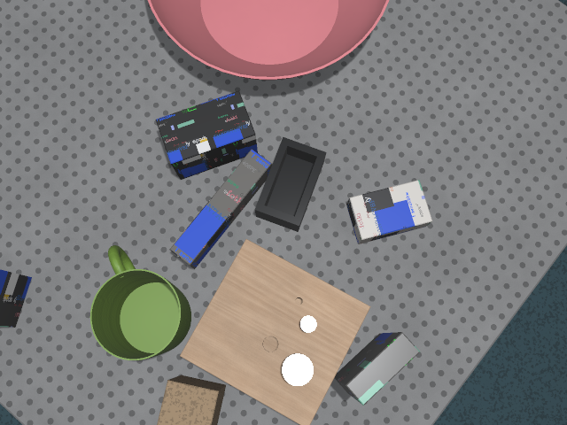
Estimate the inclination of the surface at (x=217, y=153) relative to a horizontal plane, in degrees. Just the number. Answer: 90
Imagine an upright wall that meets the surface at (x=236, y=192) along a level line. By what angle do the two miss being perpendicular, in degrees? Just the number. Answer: 0
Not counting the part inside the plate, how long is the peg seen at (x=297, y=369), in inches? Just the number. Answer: 0.7
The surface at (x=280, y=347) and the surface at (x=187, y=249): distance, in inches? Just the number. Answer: 5.2
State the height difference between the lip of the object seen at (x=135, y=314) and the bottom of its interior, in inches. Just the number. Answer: 3.4
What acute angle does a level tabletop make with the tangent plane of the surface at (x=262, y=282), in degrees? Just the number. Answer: 0
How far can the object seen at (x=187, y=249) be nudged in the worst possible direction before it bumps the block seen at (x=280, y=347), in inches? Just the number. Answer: 1.2
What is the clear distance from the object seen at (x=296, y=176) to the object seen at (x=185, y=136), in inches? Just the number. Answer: 0.9
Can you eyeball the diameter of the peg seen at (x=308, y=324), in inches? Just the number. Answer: 0.6
